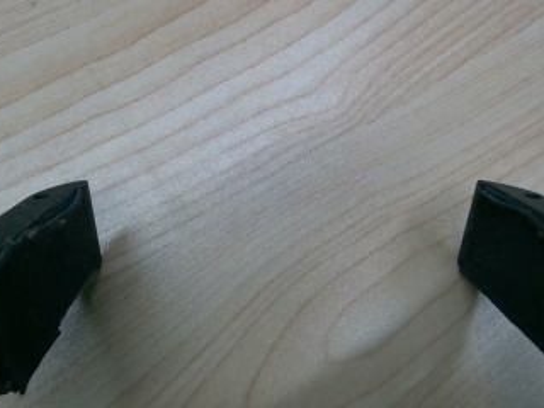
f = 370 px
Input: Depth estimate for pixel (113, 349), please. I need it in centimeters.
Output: 8.5 centimeters
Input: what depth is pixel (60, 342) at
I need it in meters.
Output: 0.085 meters
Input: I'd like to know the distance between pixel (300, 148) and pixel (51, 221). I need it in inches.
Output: 2.7 inches
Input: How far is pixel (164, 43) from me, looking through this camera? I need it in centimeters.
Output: 12.1 centimeters
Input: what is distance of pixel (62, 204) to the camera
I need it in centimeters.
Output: 7.0 centimeters
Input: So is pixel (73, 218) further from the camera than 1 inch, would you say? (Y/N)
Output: Y
